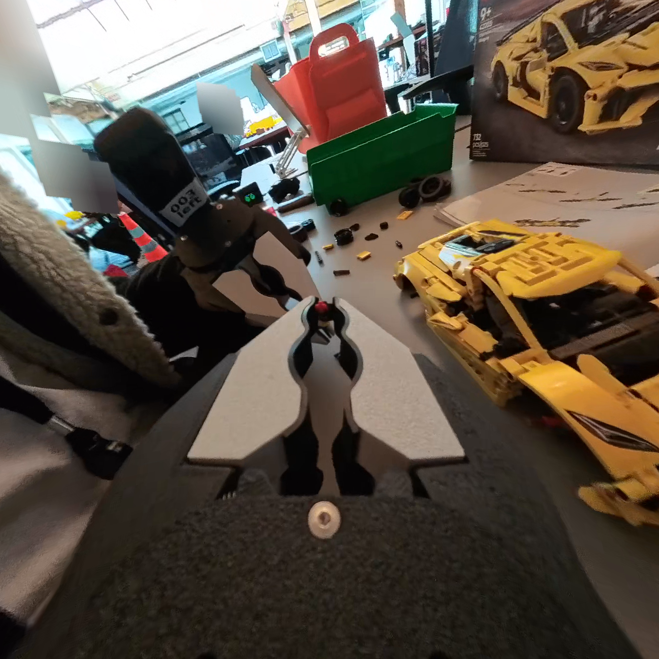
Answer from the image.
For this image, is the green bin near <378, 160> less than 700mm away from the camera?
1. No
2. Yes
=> 2.
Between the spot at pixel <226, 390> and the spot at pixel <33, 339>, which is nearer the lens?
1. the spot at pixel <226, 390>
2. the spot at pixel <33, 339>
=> 1.
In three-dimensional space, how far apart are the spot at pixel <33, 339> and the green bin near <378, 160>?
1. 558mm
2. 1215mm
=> 1.
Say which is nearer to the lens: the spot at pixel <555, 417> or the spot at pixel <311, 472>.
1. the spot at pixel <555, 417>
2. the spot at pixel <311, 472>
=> 1.
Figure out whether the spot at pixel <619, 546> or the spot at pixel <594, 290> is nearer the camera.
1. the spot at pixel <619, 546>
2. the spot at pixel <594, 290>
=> 1.
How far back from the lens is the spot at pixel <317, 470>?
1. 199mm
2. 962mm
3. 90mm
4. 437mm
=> 1.
